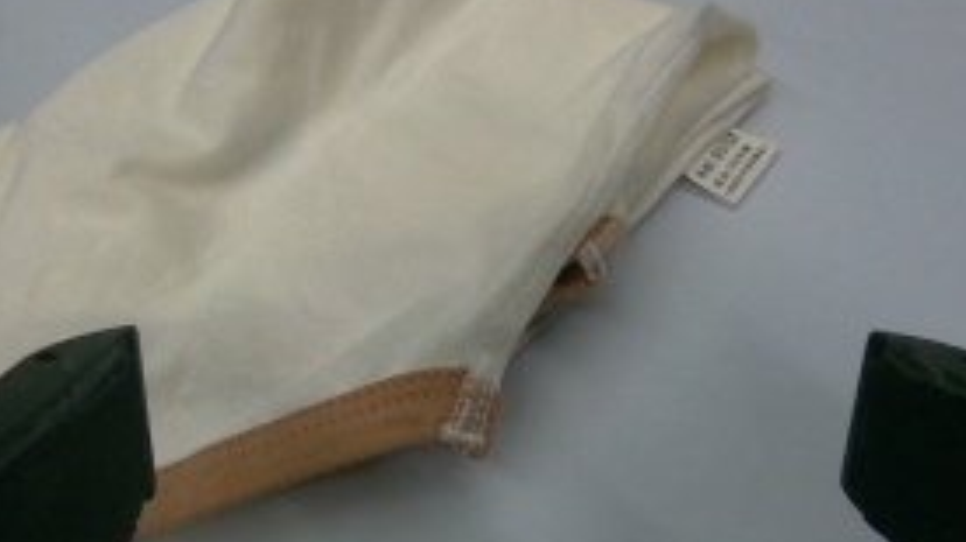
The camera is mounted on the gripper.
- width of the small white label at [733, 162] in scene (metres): 0.013
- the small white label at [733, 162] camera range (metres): 0.168
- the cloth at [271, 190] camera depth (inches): 7.3
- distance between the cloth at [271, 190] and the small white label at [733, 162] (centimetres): 10.7
